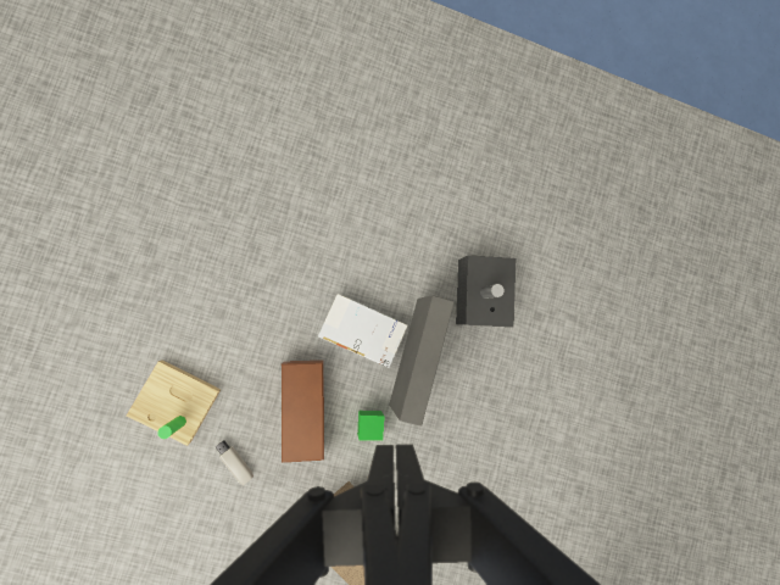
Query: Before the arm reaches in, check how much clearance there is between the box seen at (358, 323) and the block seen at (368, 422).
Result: 52 millimeters
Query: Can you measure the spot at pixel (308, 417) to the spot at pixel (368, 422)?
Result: 64 millimeters
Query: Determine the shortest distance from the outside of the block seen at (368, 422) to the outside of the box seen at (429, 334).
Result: 11 millimeters
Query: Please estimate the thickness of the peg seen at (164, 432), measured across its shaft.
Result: 12 millimeters
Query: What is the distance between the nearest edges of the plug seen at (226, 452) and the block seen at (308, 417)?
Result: 38 millimeters
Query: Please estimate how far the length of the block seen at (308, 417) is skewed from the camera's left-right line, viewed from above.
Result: 89 deg
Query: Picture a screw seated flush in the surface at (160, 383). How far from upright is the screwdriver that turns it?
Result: 0 deg
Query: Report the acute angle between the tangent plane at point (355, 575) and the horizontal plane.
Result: 16 deg
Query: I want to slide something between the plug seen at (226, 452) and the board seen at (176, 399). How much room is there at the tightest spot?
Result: 25 millimeters
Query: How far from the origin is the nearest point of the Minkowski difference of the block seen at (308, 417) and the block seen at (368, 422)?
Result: 37 millimeters
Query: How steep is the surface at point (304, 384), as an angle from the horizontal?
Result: 0 deg
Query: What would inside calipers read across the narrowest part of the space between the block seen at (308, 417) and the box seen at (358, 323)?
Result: 22 millimeters
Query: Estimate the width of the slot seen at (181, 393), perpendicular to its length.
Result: 11 millimeters
